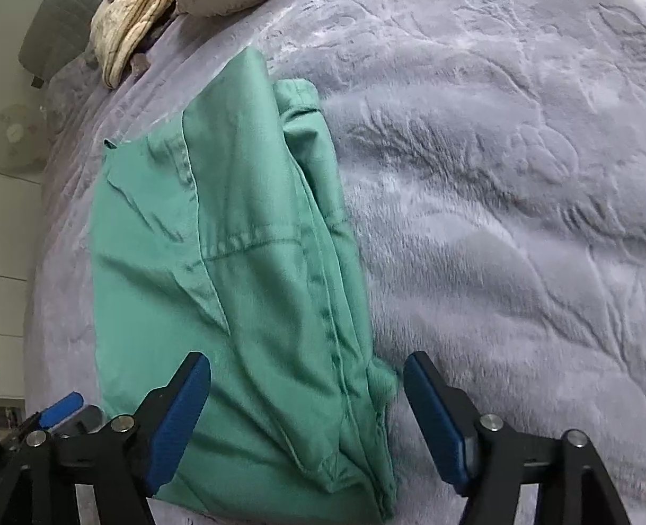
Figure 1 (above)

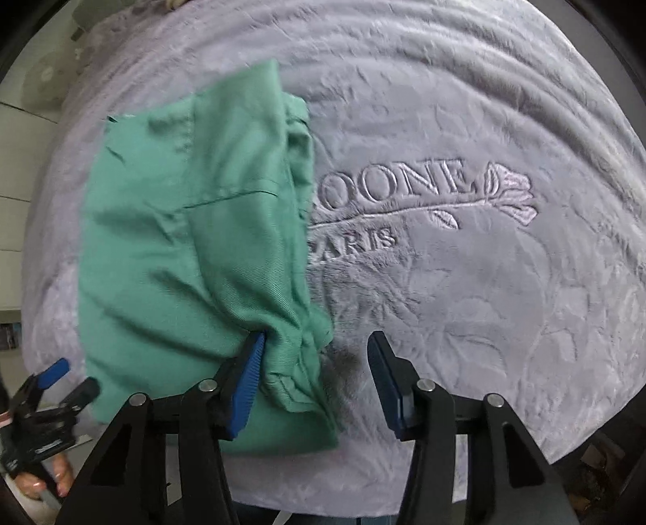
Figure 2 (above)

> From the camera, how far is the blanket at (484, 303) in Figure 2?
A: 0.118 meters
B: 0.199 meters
A: 0.118 meters
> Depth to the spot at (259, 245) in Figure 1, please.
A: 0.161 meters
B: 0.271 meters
A: 0.161 meters
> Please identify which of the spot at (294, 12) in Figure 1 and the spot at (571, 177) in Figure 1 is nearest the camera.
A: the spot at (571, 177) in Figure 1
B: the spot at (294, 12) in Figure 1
A: the spot at (571, 177) in Figure 1
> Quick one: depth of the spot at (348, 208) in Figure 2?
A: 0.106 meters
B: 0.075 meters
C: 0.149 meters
C: 0.149 meters
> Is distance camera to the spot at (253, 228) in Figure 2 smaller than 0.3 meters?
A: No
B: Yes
B: Yes
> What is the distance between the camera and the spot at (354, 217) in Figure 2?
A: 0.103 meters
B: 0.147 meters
B: 0.147 meters
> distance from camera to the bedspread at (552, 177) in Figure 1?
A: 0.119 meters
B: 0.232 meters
A: 0.119 meters
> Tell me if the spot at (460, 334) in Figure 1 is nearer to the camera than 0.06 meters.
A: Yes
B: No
B: No
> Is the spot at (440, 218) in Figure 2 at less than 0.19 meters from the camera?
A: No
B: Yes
B: Yes
